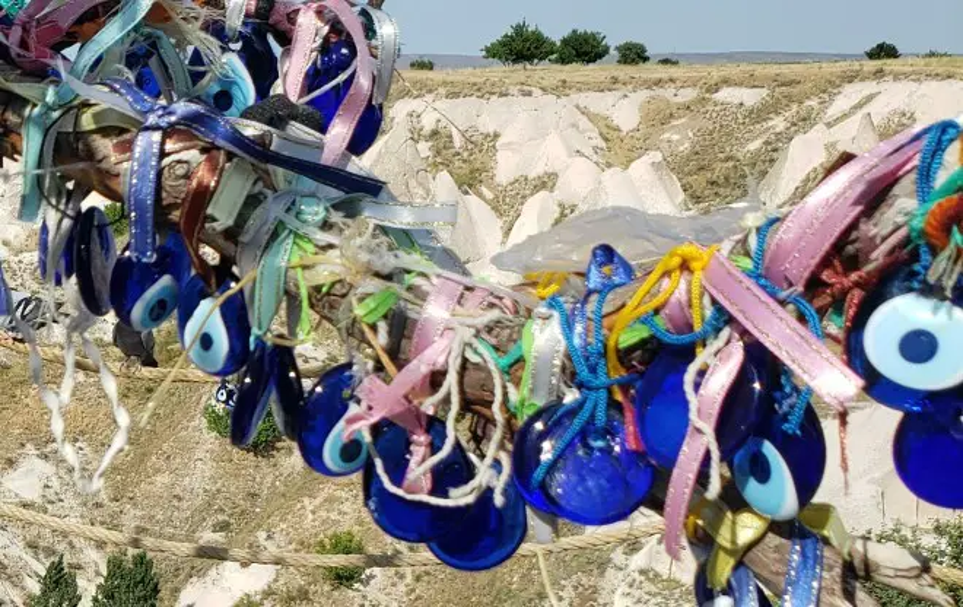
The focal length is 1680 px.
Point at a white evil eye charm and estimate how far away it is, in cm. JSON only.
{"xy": [781, 467], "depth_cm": 52.9}
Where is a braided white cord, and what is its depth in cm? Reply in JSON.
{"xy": [695, 409], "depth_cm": 50.5}
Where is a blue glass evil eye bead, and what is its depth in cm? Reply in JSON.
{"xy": [582, 467], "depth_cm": 54.1}
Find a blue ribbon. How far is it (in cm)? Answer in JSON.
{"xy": [216, 137], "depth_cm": 59.6}
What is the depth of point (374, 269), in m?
0.581
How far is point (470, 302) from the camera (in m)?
0.573
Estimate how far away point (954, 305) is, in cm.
48.1
